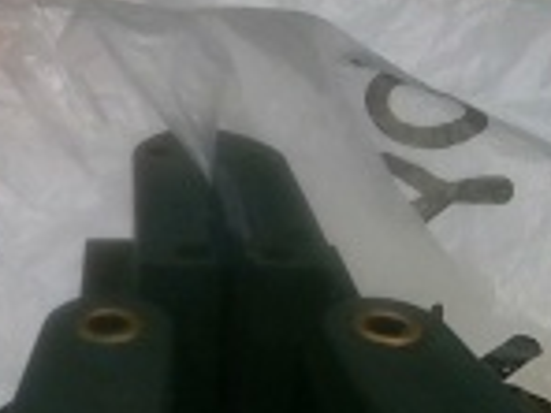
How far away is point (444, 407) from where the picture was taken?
6.6 centimetres

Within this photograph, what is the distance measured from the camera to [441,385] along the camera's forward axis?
68 mm

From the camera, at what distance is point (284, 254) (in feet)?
0.270

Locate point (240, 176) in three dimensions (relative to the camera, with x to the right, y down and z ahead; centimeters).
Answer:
(-0.5, -0.4, 9.8)

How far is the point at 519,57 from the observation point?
29.3 cm

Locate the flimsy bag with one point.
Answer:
[94, 24]

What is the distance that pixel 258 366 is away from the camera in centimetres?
8.1

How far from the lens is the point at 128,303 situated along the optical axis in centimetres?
7.5

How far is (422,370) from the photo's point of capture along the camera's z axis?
0.070m

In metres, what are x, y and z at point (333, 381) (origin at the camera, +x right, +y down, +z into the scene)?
(0.005, 0.015, 0.072)

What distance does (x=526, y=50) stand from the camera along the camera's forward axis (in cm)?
29.3
